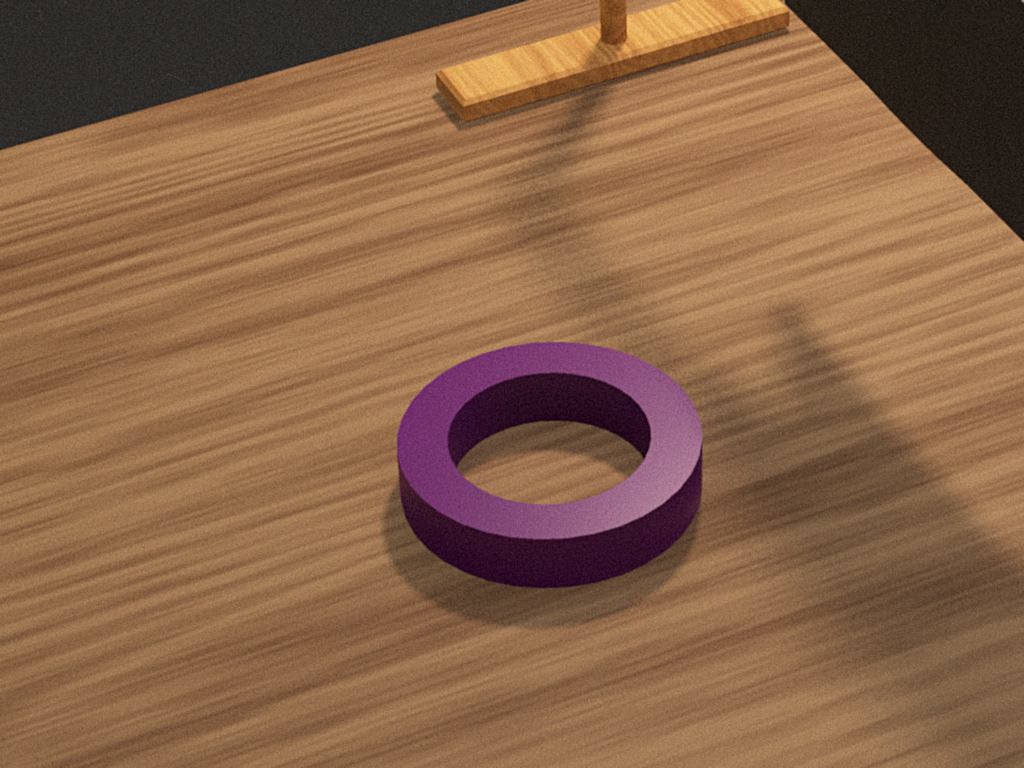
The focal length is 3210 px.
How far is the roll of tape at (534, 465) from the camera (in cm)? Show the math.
Physical size ~ 11.2 cm
Opposite edges: (398, 465), (701, 465)
Size in the image = 701 - 398 = 303 px
Distance from the camera = focal length * physical size / size in the image = 3210 * 11.2 / 303 = 118.7 cm
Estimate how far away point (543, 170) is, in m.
1.37
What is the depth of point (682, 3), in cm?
144.3
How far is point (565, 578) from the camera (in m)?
1.16
